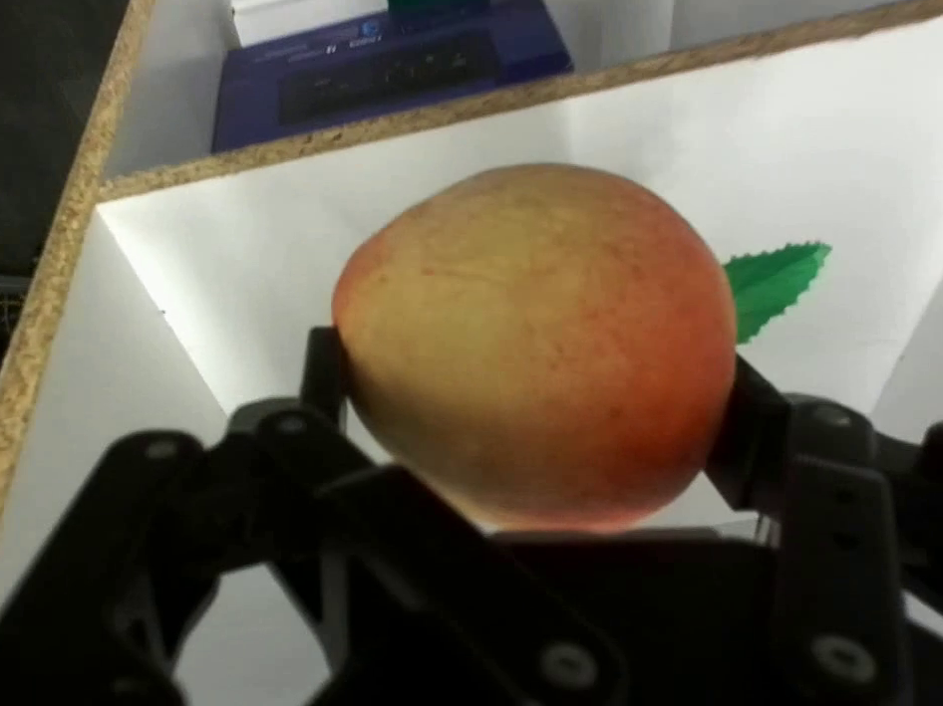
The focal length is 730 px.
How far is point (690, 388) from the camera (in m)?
0.127
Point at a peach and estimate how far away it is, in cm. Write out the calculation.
Position in the image: (534, 319)
Edges: (342, 340), (733, 352)
Size in the image = sqrt((733 - 342)**2 + (352 - 340)**2) = 391 px
Actual size ~ 7.3 cm
Depth = focal length * actual size / size in the image = 730 * 7.3 / 391 = 13.6 cm
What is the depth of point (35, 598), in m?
0.082
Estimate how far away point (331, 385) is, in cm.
13.5
